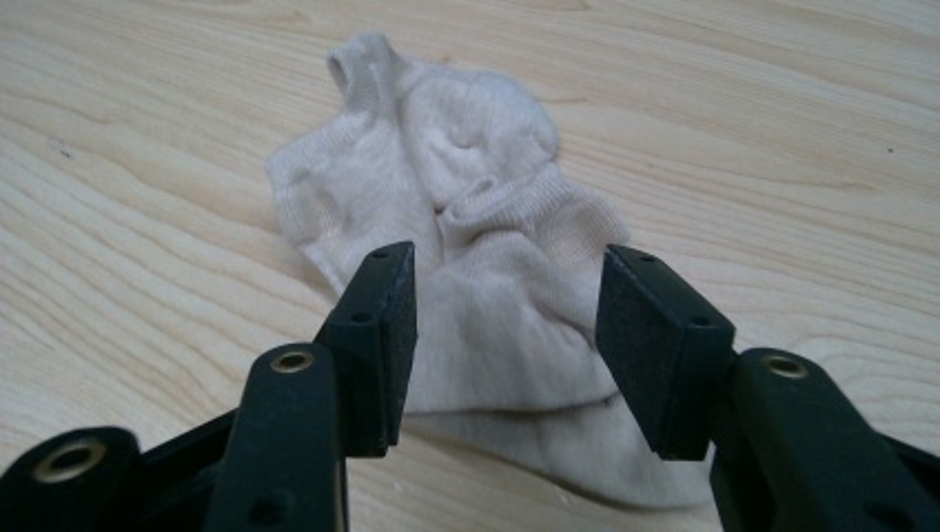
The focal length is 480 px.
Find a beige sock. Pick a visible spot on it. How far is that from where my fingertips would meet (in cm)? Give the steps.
Where the fingertips would meet: pixel (507, 293), depth ≈ 11.2 cm
Beige sock: pixel (426, 171), depth ≈ 18.3 cm
Forward = object depth - fingertip depth = 18.3 - 11.2 = 7.1 cm
Right of the fingertips ≈ -2.5 cm
Down from the fingertips ≈ -4.2 cm
Straight-line distance = √(forward² + right² + down²) = √(7.1² + (-2.5)² + (-4.2)²) = 8.6 cm
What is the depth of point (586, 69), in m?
0.21
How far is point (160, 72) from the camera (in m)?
0.22
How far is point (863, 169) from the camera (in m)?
0.18
